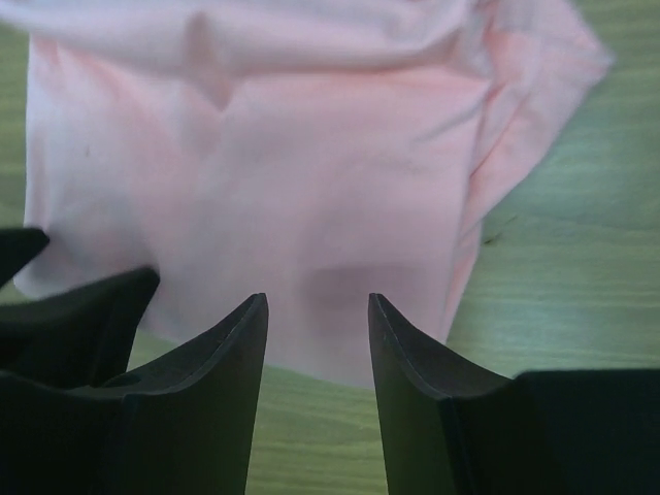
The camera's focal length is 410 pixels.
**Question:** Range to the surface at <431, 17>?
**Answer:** 183 millimeters.

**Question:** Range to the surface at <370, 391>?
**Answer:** 236 millimeters.

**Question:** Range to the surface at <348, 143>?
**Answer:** 202 millimeters.

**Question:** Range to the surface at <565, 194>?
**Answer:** 194 millimeters.

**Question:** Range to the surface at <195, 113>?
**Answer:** 214 millimeters.

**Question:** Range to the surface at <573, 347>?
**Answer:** 206 millimeters.

